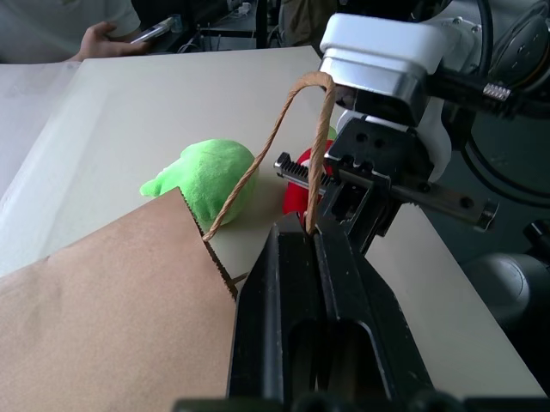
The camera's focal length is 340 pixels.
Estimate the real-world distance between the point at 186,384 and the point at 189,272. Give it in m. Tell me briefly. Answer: My estimate is 0.035m.
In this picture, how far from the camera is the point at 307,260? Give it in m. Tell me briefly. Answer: Maybe 0.070m.
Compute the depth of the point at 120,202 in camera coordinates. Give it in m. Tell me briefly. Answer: Its depth is about 0.301m.
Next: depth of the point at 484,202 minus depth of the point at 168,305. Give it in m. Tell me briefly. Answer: The gap is 0.040m.
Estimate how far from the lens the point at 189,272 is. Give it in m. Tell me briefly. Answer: 0.114m, roughly.
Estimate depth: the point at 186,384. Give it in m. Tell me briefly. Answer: Around 0.094m.
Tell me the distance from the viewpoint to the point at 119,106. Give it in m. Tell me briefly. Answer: The depth is 0.425m.
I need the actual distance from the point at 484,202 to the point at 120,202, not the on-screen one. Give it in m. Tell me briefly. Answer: roughly 0.277m
